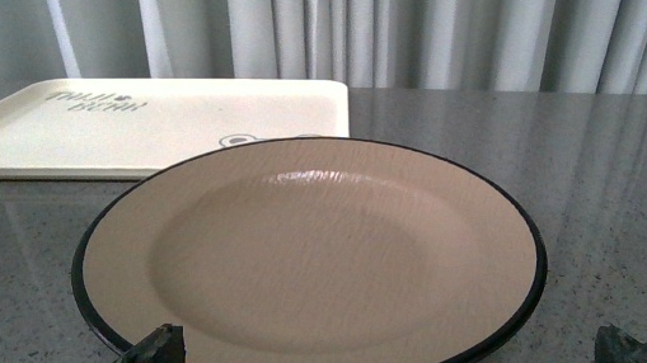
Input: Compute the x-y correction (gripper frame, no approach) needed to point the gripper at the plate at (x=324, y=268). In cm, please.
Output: 1.5 to the left, 8.9 down
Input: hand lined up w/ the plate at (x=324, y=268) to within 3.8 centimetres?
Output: No.
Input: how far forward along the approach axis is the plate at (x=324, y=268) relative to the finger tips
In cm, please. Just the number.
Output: 15.4
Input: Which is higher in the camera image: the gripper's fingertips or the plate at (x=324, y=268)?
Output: The plate at (x=324, y=268).
